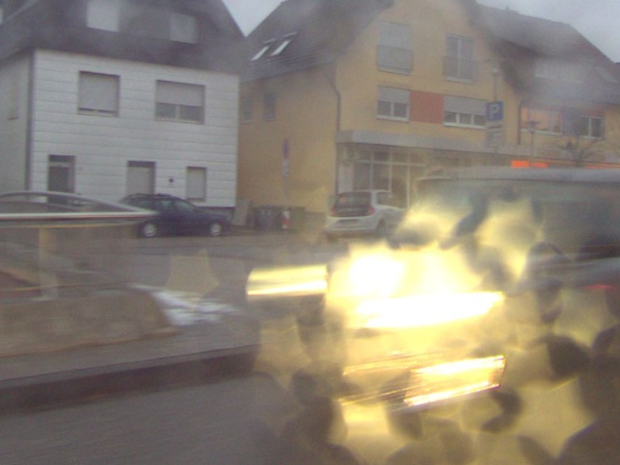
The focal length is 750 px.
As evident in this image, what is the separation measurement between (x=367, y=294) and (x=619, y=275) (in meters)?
1.53

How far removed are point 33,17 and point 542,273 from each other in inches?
978

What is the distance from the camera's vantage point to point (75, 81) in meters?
26.9

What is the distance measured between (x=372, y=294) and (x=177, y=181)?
999 inches

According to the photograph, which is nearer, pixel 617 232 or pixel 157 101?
pixel 617 232

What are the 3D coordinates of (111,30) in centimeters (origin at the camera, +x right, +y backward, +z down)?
(-741, -2727, -726)

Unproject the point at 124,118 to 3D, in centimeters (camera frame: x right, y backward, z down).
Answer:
(-711, -2799, -416)

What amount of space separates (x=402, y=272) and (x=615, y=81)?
44.5 metres

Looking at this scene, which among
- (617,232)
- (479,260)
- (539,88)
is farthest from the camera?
(539,88)

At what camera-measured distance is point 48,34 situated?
25794 millimetres

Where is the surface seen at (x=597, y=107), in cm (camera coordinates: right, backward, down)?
(1603, -4315, -681)

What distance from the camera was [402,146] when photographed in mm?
34652

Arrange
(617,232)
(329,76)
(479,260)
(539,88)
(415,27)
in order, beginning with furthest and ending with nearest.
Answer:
(539,88) → (415,27) → (329,76) → (617,232) → (479,260)

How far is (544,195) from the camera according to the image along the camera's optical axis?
671cm

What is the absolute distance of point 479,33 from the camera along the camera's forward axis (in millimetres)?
37245

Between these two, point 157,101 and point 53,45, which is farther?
point 157,101

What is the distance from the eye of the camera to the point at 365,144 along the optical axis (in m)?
33.6

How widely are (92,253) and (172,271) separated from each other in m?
2.91

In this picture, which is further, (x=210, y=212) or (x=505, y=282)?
(x=210, y=212)

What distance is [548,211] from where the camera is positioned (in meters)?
6.81

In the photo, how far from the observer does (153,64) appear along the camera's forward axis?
93.8 feet

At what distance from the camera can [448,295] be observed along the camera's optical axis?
464 centimetres

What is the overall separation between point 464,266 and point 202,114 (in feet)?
87.1
